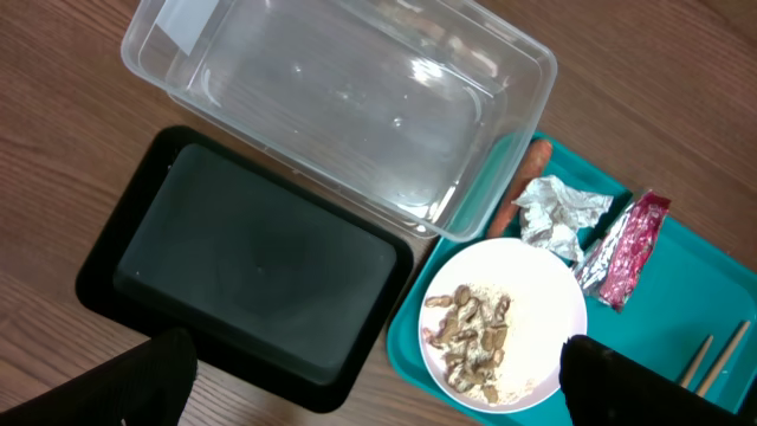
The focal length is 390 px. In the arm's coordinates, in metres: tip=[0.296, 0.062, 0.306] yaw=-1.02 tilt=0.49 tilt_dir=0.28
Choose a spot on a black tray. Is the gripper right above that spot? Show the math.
Black tray: pixel (232, 259)
Going straight down, the gripper lands at: (335, 250)
Gap right in the image ≈ -0.104 m
Gap up in the image ≈ -0.009 m
Image right, in the arm's axes = (cos(yaw), sin(yaw)) = (cos(-1.02), sin(-1.02)) = (0.523, -0.852)
Image up, in the arm's axes = (-sin(yaw), cos(yaw)) = (0.852, 0.523)
Move = gap right * image right + gap up * image up = -0.104 * (0.523, -0.852) + (-0.009) * (0.852, 0.523) = (-0.062, 0.084) m
New position = tip + move = (0.296, 0.062) + (-0.062, 0.084) = (0.234, 0.146) m
Length of the move = sqrt((-0.062)^2 + 0.084^2) = 0.104 m
Lined up (within 0.02 m)? 0.104 >= 0.02, so no
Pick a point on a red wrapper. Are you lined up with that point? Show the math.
Red wrapper: pixel (608, 271)
Going straight down, the gripper lands at: (335, 250)
Gap right in the image ≈ 0.287 m
Gap up in the image ≈ -0.020 m
Image right, in the arm's axes = (cos(yaw), sin(yaw)) = (cos(-1.02), sin(-1.02)) = (0.523, -0.852)
Image up, in the arm's axes = (-sin(yaw), cos(yaw)) = (0.852, 0.523)
Move = gap right * image right + gap up * image up = 0.287 * (0.523, -0.852) + (-0.020) * (0.852, 0.523) = (0.133, -0.255) m
New position = tip + move = (0.296, 0.062) + (0.133, -0.255) = (0.429, -0.193) m
Length of the move = sqrt(0.133^2 + (-0.255)^2) = 0.288 m
Lined up (within 0.02 m)? 0.288 >= 0.02, so no
